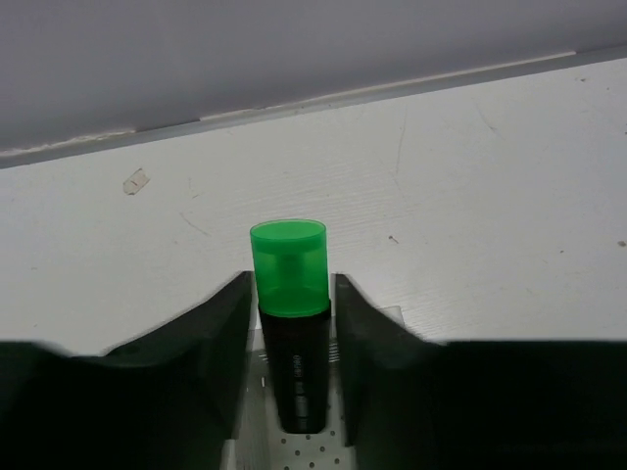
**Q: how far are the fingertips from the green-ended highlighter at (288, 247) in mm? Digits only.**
32

